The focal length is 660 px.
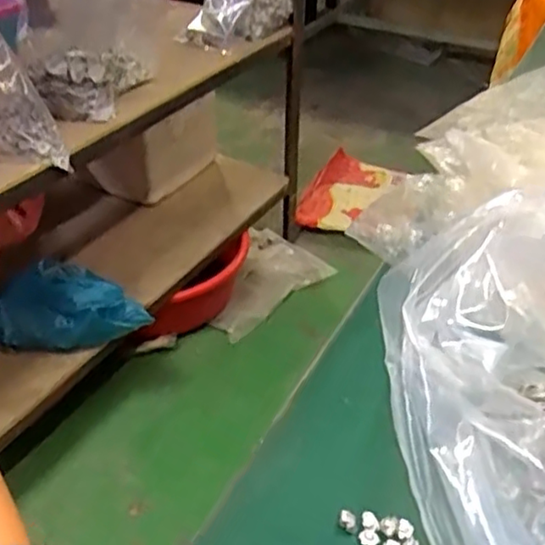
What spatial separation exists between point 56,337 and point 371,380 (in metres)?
0.808

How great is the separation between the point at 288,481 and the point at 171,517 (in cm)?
83.8

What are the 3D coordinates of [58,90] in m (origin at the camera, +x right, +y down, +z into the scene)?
(-0.327, -0.278, 0.988)

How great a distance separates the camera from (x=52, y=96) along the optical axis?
99.5 centimetres

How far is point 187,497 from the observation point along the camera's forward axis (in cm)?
115.7

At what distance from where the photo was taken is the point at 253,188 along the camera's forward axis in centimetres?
157.4

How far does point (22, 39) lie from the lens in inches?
38.74

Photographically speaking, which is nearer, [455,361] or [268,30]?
[455,361]

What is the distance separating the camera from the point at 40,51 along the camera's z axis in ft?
3.239

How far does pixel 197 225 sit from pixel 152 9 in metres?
0.475

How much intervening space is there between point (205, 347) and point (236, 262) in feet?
0.678

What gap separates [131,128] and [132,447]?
1.934ft

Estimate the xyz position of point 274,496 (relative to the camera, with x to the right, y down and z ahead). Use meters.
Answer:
(0.001, 0.122, 0.366)

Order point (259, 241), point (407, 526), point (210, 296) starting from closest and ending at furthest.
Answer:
point (407, 526), point (210, 296), point (259, 241)

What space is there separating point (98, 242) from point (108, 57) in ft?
1.756

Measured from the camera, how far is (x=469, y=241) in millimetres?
267

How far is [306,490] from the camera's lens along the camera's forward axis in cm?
37.0

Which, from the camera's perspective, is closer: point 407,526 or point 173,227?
point 407,526

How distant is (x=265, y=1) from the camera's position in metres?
1.281

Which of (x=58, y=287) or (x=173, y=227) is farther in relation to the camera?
(x=173, y=227)

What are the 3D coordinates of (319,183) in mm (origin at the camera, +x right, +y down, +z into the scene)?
(139, -262, 1942)

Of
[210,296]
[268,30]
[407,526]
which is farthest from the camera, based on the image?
[210,296]

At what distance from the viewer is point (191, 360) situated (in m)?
1.408
